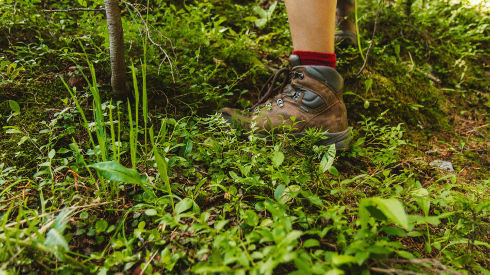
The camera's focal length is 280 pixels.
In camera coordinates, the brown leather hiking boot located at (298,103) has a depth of 64.4cm.
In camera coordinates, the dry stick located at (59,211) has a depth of 38.8cm.
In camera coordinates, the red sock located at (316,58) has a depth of 63.0cm.
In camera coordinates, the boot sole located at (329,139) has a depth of 60.7cm.
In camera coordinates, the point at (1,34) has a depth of 69.8cm.
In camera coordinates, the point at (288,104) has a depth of 65.5cm.
